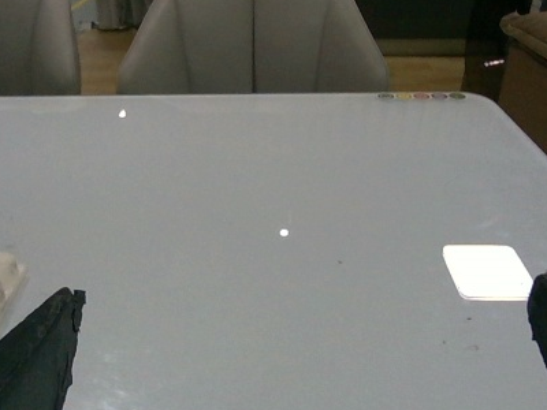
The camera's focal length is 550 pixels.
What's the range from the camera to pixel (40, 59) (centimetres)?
That's 93.1 centimetres.
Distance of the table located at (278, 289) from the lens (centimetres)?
49.7 centimetres, roughly.
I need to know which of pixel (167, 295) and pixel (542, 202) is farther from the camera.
Pixel (542, 202) is more distant.
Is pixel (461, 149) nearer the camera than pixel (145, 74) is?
Yes
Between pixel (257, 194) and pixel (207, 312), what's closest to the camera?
I'd say pixel (207, 312).
